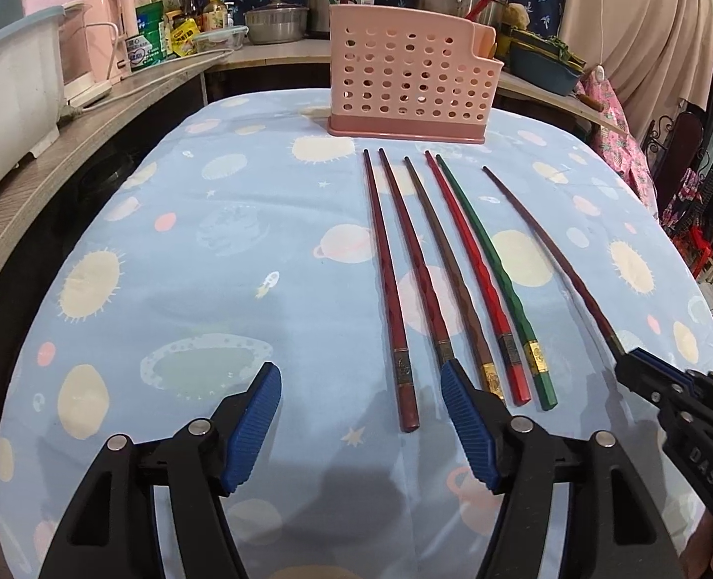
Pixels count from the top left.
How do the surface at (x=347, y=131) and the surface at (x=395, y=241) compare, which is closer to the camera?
surface at (x=395, y=241)
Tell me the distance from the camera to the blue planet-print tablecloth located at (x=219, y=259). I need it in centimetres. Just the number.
18.0
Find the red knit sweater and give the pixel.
Red knit sweater not found.
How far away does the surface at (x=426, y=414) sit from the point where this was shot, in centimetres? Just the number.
13.0
